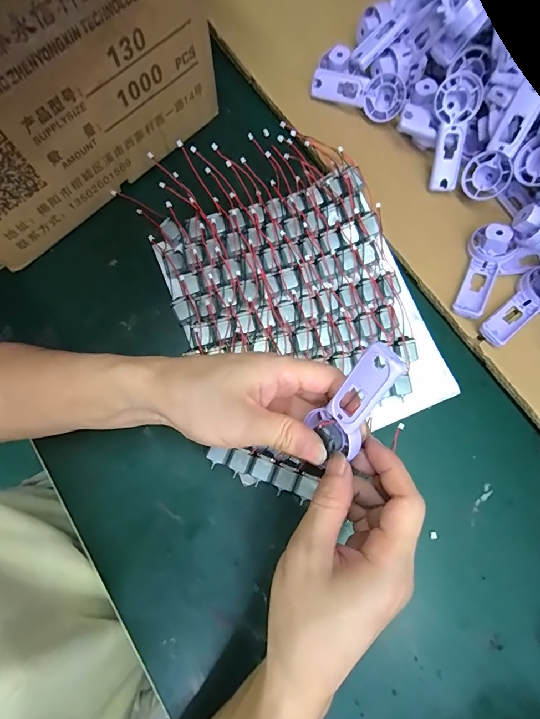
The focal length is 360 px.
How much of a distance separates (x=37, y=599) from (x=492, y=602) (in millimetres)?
348

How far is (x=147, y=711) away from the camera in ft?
1.298

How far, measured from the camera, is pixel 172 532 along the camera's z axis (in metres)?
0.305

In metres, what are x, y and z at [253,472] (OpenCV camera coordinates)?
(-0.014, 0.093, 0.300)

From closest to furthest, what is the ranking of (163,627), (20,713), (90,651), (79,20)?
1. (20,713)
2. (79,20)
3. (90,651)
4. (163,627)

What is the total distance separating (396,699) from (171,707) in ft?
0.557

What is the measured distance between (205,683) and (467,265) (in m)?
0.411

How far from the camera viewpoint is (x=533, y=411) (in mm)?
314

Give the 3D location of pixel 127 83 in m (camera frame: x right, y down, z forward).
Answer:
(-0.113, -0.220, 0.290)

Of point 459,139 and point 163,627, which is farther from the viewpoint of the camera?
point 459,139

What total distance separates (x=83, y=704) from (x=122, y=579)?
82mm

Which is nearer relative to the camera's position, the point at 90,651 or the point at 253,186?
the point at 90,651

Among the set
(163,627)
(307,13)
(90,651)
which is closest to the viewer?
(90,651)

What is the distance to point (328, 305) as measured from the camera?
33.1cm

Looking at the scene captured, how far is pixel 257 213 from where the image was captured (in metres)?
0.350

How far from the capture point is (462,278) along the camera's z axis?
338mm

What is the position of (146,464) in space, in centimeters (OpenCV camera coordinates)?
(-10.8, 9.2, 31.9)

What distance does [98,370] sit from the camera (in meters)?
0.239

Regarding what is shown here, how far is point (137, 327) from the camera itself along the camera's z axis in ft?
1.135

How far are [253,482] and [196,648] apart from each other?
0.131 m

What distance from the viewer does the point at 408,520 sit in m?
0.197

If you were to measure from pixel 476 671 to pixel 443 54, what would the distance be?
0.536 meters

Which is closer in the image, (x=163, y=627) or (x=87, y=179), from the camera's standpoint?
(x=163, y=627)
